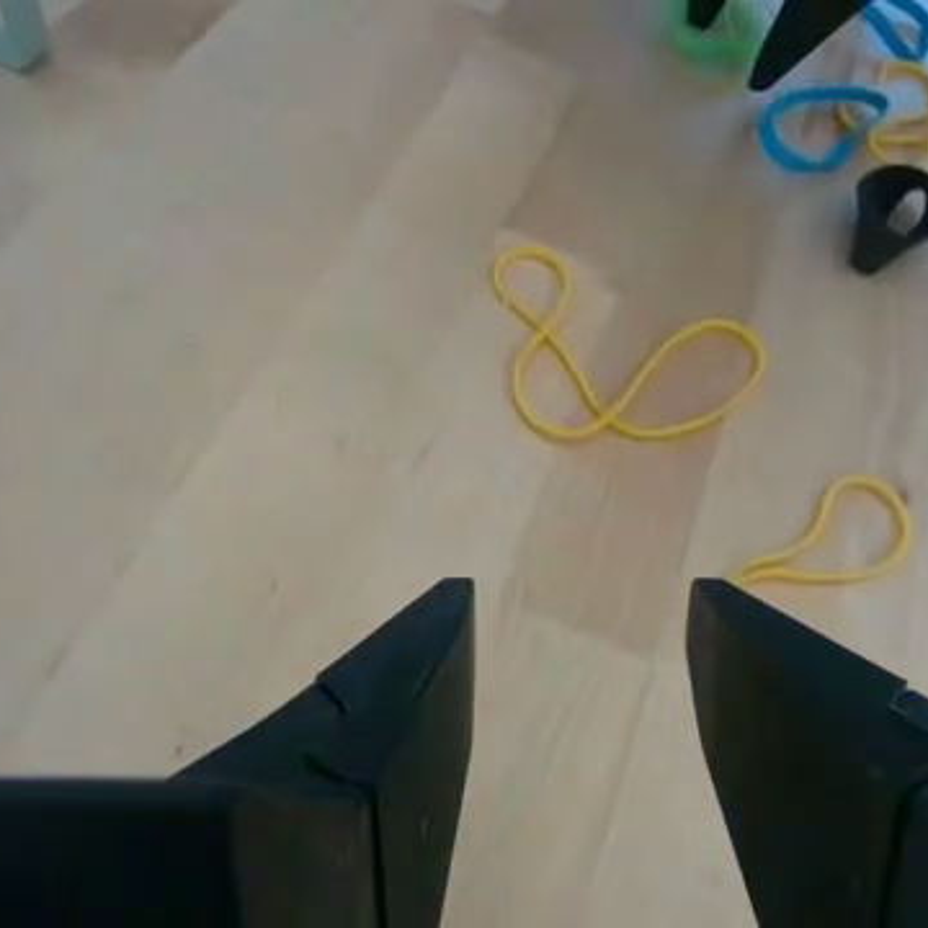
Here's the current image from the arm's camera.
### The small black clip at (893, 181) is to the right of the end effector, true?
Yep

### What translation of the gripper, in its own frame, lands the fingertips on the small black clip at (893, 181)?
14.3 cm to the right, then 5.2 cm up, then 25.0 cm forward

